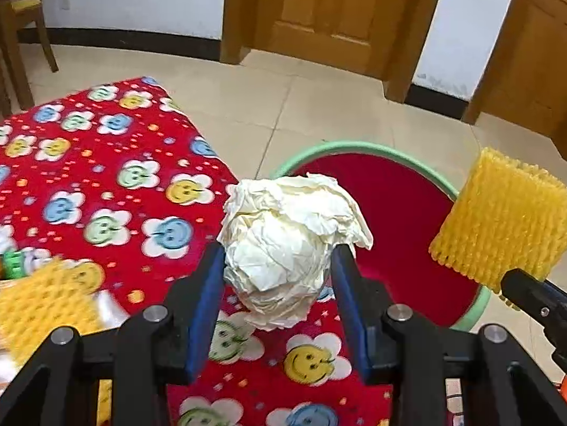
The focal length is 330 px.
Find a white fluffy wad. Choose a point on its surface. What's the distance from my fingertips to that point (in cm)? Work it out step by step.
Where the fingertips would meet: pixel (282, 253), depth ~ 13.1 cm
White fluffy wad: pixel (281, 228), depth ~ 10.6 cm
Forward = object depth - fingertip depth = 10.6 - 13.1 = -2.5 cm
Right of the fingertips ~ 0.0 cm
Down from the fingertips ~ -1.5 cm
Total distance = sqrt(forward**2 + right**2 + down**2) = sqrt((-2.5)**2 + 0.0**2 + (-1.5)**2) = 2.9 cm
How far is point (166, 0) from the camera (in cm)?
146.7
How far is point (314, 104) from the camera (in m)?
1.454
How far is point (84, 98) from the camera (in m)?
0.337
